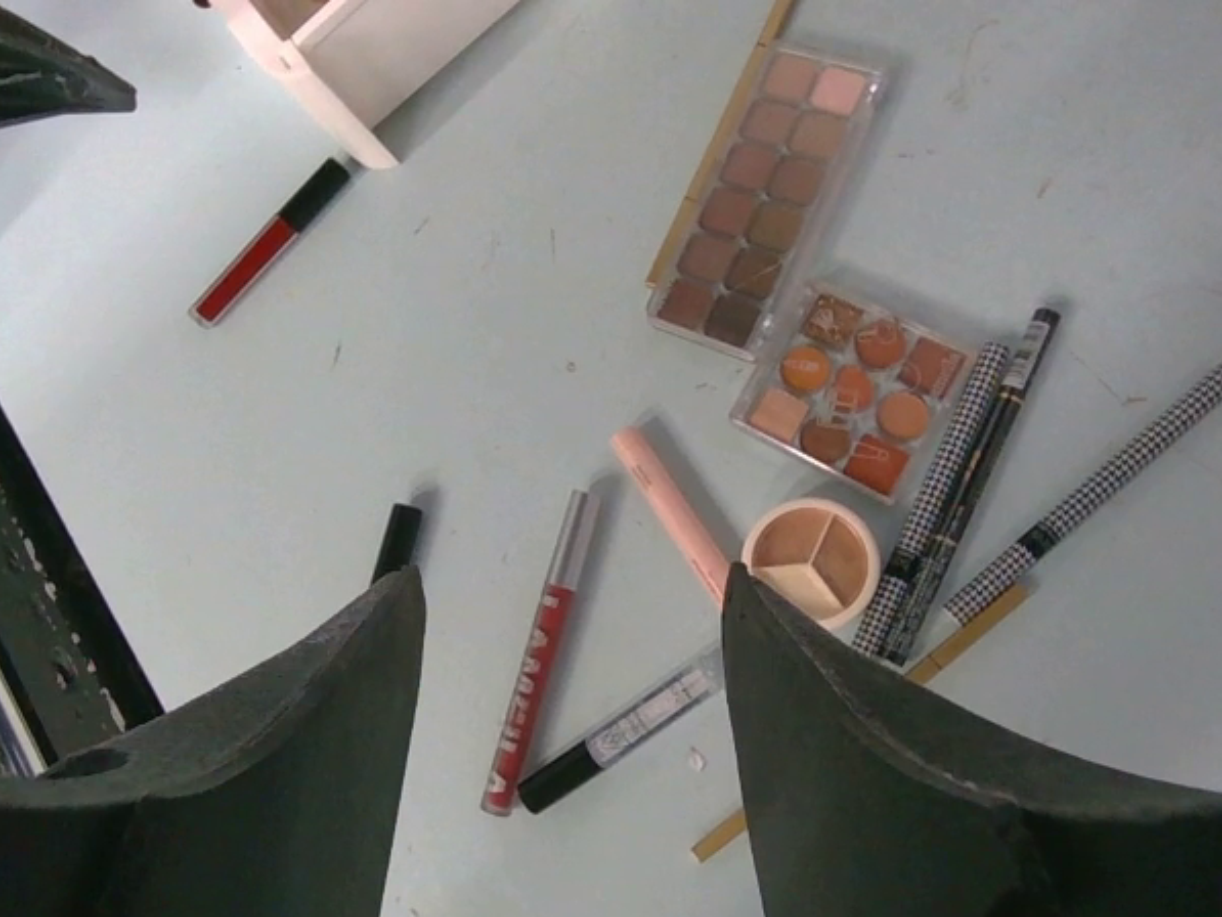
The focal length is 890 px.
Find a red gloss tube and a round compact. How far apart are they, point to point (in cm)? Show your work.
Red gloss tube: at (537, 656), depth ≈ 35.0 cm
Round compact: at (811, 559), depth ≈ 32.4 cm
Difference across the image ≈ 10.9 cm
Depth difference = 35.0 − 32.4 = 2.6 cm
Total distance = √(difference across the image² + depth difference²) = √(10.9² + 2.6²) = 11.2 cm
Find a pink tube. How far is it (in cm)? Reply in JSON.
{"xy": [670, 508], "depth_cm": 34.5}
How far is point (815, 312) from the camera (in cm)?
34.6
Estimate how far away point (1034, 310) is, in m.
0.328
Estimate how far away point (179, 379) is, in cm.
43.9
